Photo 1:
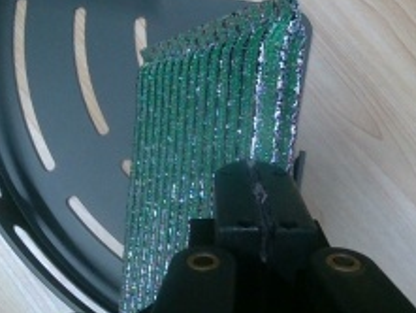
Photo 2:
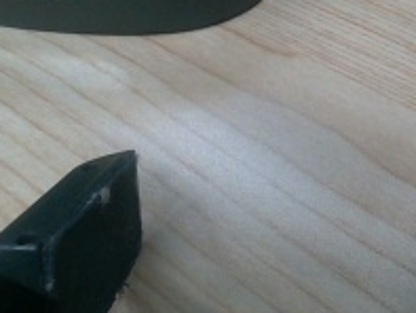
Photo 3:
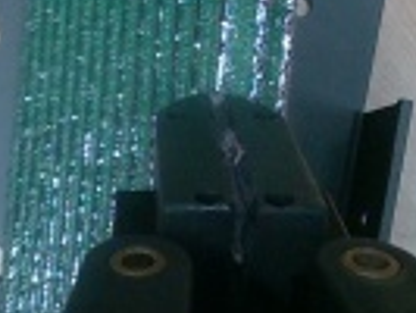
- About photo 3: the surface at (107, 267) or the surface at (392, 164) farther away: the surface at (392, 164)
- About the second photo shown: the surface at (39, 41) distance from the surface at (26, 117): 3 centimeters
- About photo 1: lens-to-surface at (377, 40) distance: 27 centimeters
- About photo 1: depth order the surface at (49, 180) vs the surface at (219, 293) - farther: the surface at (49, 180)
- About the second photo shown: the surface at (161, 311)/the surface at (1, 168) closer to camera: the surface at (161, 311)
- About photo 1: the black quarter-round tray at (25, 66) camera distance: 27 centimeters
